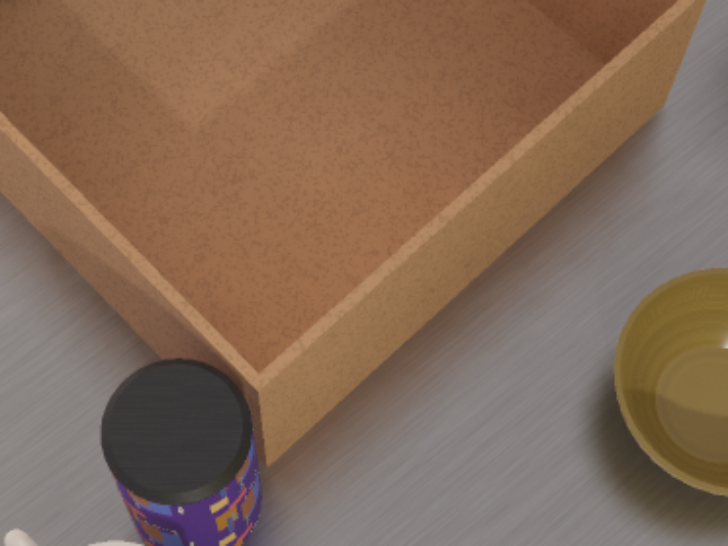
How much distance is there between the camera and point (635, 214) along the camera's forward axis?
867 millimetres

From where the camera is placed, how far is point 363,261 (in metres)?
0.850

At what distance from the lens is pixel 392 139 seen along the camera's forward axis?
878 mm

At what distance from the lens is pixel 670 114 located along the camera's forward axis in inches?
35.10

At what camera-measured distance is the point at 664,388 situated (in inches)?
32.46

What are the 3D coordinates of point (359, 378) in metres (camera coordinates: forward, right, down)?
(0.818, -0.003, 0.054)

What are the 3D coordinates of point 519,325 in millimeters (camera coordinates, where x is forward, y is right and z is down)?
(841, 81, 27)

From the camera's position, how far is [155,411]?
690mm

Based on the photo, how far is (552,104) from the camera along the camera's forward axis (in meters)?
0.889

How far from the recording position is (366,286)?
0.717 m

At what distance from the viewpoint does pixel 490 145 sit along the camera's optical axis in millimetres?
878

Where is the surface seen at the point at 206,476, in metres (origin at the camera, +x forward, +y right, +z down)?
(0.680, -0.067, 0.087)
